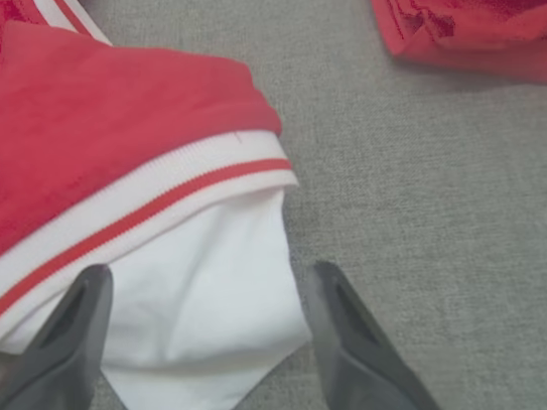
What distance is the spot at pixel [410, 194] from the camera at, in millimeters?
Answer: 156 millimeters
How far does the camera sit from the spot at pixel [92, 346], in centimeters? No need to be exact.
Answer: 8 centimeters
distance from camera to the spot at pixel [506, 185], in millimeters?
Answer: 156 millimeters
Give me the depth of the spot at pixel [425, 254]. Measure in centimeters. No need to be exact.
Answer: 15 centimeters
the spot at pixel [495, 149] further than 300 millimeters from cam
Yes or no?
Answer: no
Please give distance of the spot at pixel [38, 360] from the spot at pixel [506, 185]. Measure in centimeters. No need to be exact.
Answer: 14 centimeters
